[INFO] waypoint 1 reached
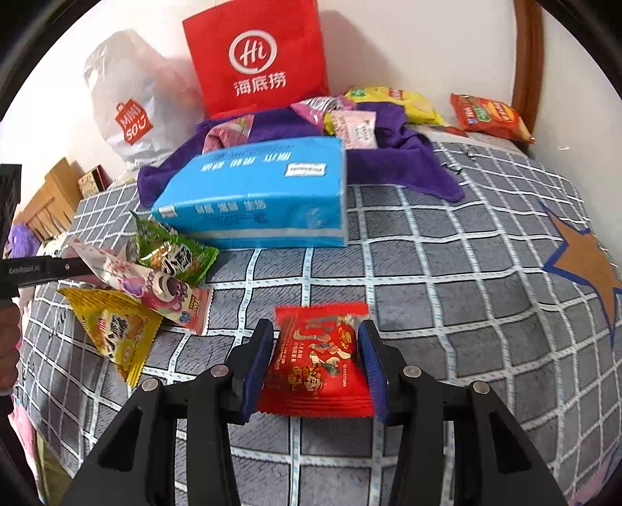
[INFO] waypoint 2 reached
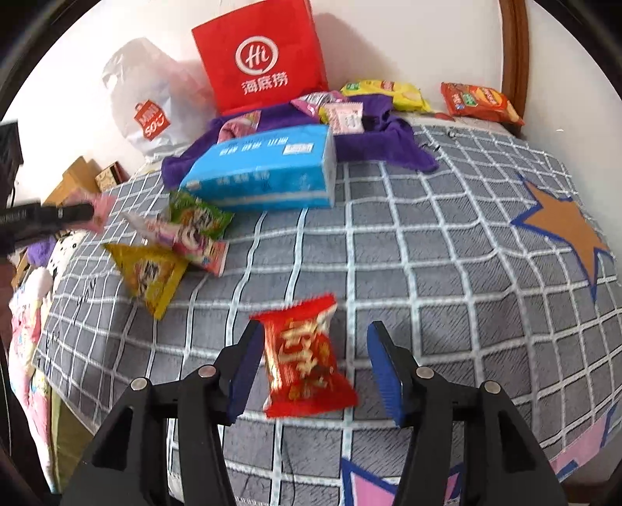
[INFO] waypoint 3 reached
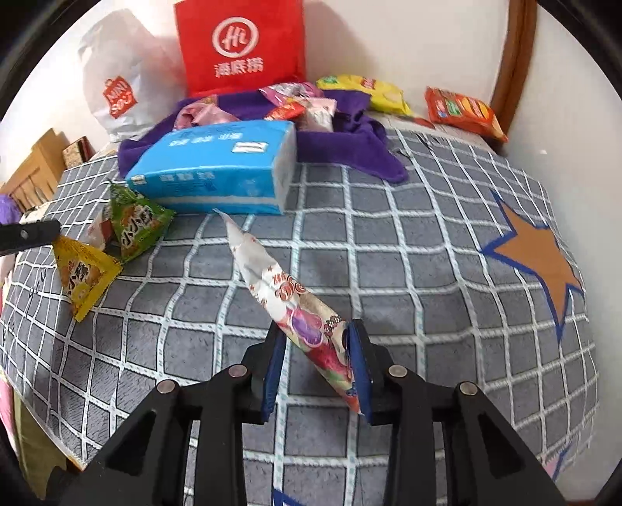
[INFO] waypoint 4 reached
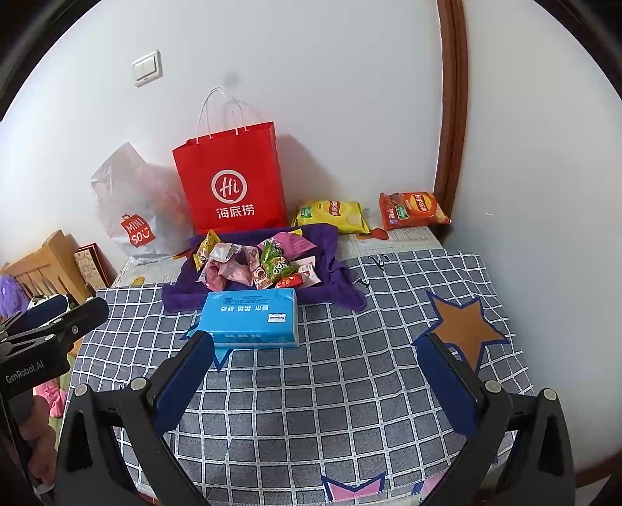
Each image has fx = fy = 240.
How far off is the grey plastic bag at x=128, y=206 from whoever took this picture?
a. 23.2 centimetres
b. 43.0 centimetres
b
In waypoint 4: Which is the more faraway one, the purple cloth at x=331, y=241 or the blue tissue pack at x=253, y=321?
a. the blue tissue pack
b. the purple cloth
b
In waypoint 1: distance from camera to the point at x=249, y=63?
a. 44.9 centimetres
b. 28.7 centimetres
b
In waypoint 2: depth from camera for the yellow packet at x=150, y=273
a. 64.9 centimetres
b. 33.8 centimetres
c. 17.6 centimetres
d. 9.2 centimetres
c
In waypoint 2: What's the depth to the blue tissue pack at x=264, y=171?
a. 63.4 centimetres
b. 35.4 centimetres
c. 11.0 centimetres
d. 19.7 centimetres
d
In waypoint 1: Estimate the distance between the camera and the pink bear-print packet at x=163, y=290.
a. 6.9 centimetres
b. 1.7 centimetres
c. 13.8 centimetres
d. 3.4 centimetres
c
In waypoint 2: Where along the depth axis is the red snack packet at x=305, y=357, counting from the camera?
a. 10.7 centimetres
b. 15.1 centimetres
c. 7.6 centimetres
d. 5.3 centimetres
a
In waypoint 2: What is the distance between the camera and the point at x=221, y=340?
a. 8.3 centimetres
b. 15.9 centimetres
b
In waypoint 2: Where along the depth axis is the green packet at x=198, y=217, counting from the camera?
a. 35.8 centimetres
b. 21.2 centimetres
b
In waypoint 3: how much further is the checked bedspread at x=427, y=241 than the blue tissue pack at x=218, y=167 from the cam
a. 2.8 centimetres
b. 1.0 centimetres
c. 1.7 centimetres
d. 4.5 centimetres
a
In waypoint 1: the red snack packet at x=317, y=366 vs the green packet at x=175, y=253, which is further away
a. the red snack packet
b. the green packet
b
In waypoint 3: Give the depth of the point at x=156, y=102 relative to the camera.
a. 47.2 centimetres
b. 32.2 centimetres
b
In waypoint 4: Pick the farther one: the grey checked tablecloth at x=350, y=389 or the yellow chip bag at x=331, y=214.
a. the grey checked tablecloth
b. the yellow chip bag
b
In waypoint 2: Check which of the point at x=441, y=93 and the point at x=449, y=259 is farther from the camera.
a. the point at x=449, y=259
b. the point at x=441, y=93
b
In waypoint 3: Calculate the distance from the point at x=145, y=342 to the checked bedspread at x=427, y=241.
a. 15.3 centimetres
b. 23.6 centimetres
b
